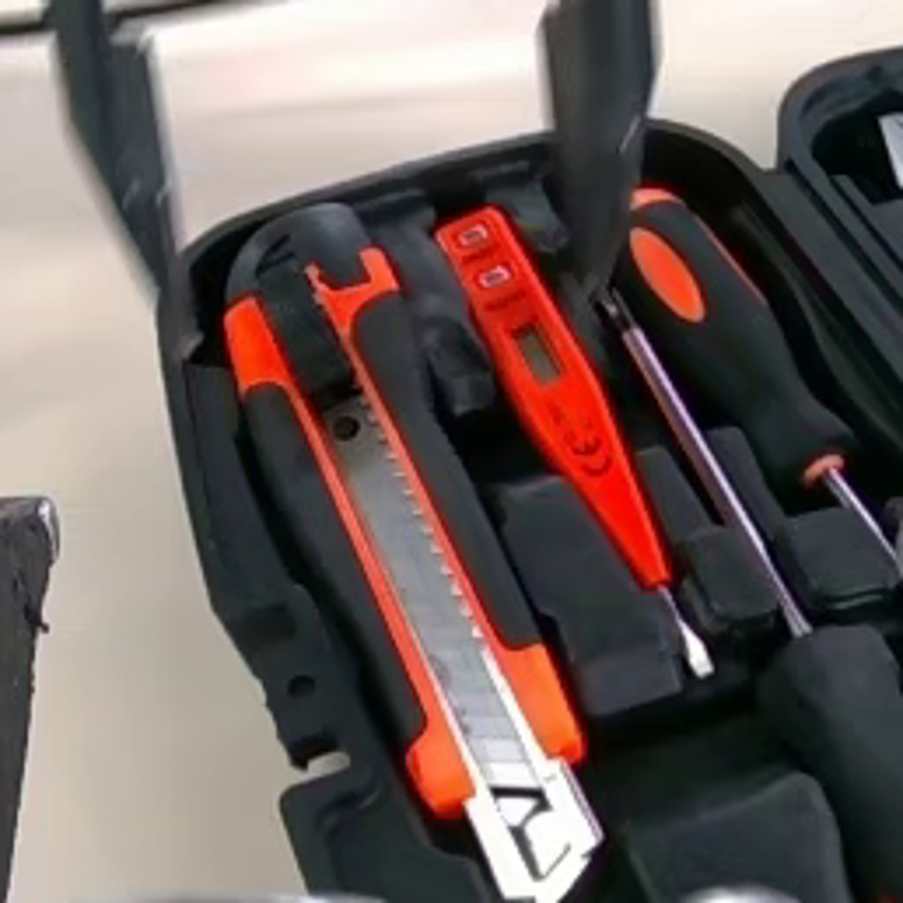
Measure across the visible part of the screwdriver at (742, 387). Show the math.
Physical span ≈ 2.0 cm
Endpoints: (714, 408), (791, 353)
Span in pixels = √((791 - 714)² + (408 - 353)²) = 95 px
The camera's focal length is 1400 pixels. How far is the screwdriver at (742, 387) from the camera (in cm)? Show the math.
Distance = focal length · physical span / span in pixels = 1400 · 2.0 / 95 = 29.5 cm
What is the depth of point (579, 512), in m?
0.269
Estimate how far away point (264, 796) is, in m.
0.262
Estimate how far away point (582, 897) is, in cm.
22.9
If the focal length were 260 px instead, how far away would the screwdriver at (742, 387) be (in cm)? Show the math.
Distance = focal length · physical span / span in pixels = 260 · 2.0 / 95 = 5.5 cm
